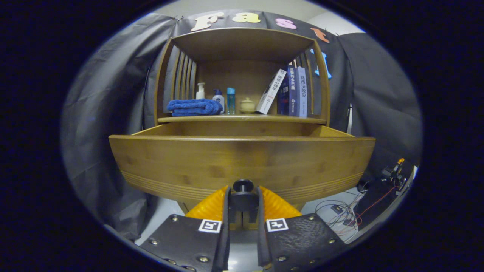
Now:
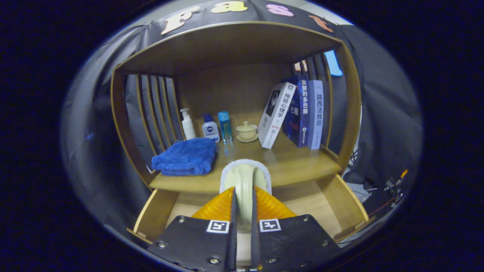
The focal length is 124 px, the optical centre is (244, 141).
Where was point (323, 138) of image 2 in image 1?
[308, 108]
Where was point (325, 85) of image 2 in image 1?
[307, 71]
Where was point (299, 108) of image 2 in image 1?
[288, 86]
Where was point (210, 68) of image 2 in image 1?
[226, 60]
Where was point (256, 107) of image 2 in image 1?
[257, 91]
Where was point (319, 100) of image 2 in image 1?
[303, 79]
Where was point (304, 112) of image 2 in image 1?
[292, 88]
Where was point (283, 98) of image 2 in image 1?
[277, 78]
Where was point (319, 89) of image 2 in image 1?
[302, 73]
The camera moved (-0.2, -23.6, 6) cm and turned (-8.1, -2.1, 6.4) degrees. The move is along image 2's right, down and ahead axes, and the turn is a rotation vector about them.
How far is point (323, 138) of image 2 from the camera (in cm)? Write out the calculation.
In image 1: (308, 108)
Lens distortion: too large to triangulate
Depth ~ 34.2 cm
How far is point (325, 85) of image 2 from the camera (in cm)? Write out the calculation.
In image 1: (307, 71)
Lens distortion: too large to triangulate
Depth ~ 27.0 cm
